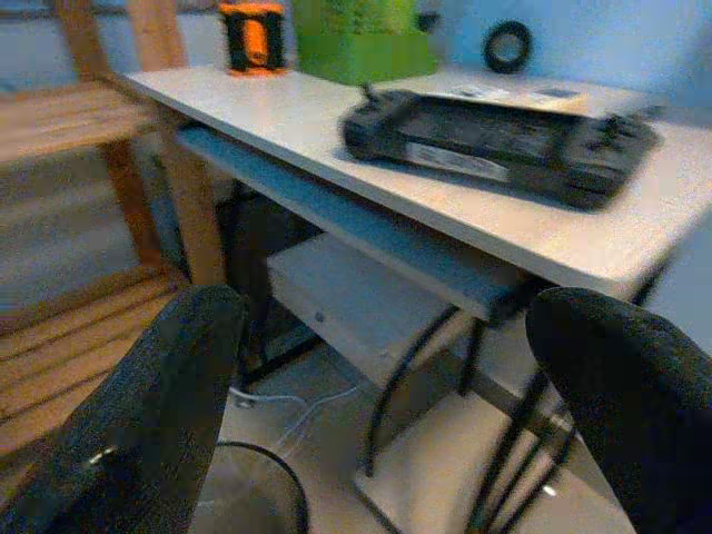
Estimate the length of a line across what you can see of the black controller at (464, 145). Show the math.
Actual size ≈ 19.2 cm
Opposite edges: (342, 131), (637, 166)
Apparent size = √((637 − 342)² + (166 − 131)²) = 297 px
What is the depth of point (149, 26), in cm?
62.4
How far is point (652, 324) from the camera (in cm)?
7.3
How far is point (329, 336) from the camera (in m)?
0.746
